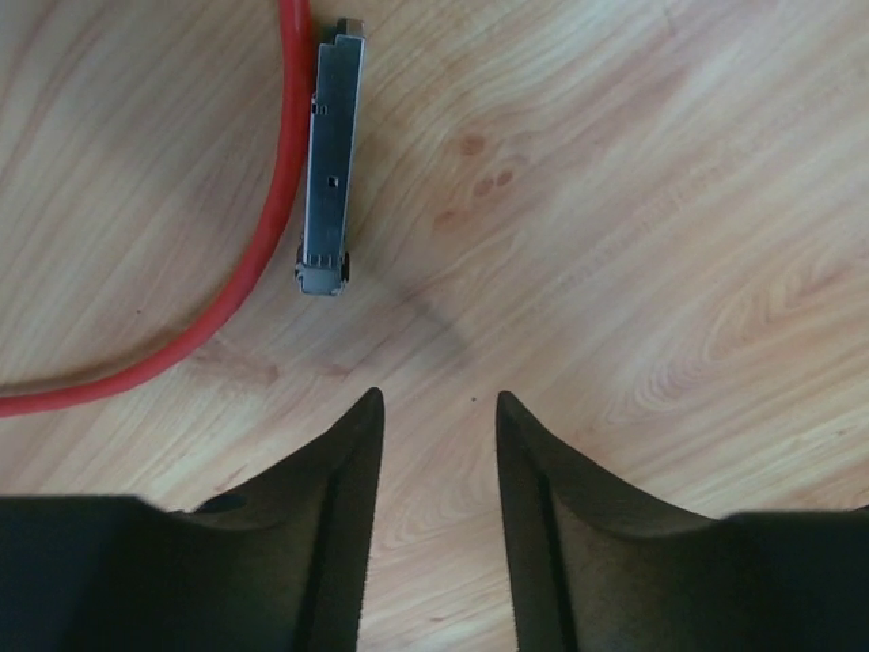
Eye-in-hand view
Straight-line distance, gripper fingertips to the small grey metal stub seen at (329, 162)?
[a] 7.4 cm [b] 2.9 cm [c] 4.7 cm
[a]
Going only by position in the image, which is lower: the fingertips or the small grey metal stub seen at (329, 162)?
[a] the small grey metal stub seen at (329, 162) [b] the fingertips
[b]
